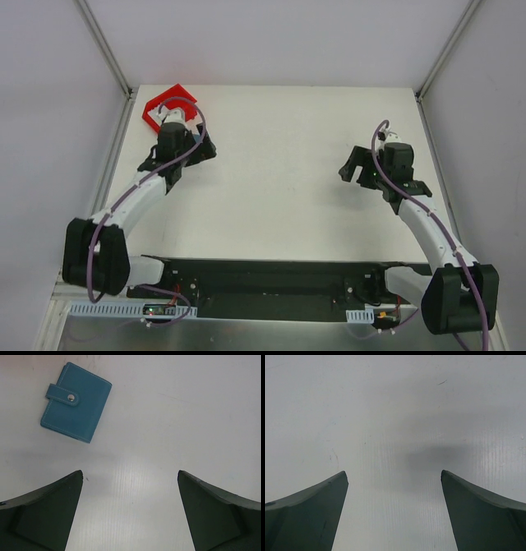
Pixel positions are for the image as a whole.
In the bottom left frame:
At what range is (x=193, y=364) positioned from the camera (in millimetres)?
337

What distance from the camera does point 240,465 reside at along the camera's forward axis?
370 mm

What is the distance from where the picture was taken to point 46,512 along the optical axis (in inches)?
3.43

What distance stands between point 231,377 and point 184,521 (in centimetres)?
34.4

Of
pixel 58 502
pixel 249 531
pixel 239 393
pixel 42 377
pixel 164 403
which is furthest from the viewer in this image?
pixel 239 393

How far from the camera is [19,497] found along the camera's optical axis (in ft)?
0.277

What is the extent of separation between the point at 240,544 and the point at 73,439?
9.52 inches

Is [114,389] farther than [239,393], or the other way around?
[239,393]

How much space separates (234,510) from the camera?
0.223 ft

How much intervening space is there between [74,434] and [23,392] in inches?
3.77

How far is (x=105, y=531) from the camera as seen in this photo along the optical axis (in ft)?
0.876

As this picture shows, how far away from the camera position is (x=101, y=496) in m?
0.266

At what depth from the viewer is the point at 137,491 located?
0.936ft

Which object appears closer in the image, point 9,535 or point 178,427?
point 9,535

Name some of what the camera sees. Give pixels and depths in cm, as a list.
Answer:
- snapped-shut teal card holder (77, 403): 24.1 cm

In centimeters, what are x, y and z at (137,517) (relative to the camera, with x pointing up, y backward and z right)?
(-10.8, -28.5, 1.0)

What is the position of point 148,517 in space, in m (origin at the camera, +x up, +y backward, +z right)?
(-0.110, -0.291, 0.030)

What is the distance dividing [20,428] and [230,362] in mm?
456
